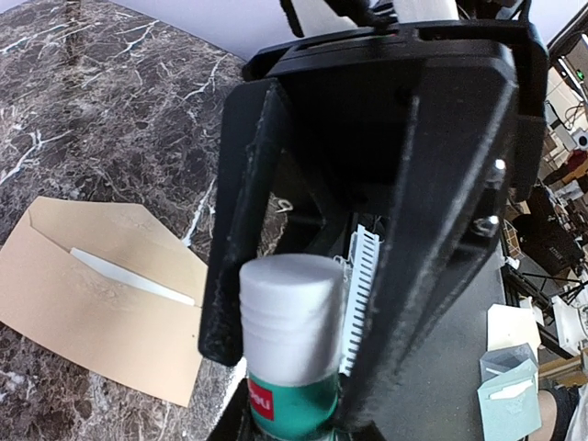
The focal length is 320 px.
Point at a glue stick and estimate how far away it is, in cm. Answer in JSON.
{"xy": [289, 335], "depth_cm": 6.0}
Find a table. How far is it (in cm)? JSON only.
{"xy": [93, 110], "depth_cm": 34.3}
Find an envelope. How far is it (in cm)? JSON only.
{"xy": [102, 317], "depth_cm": 23.3}
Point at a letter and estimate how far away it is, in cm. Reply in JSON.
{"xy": [133, 277], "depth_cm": 26.2}
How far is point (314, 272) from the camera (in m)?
0.07
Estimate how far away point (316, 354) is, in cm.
6.1
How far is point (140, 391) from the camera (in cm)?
22.2
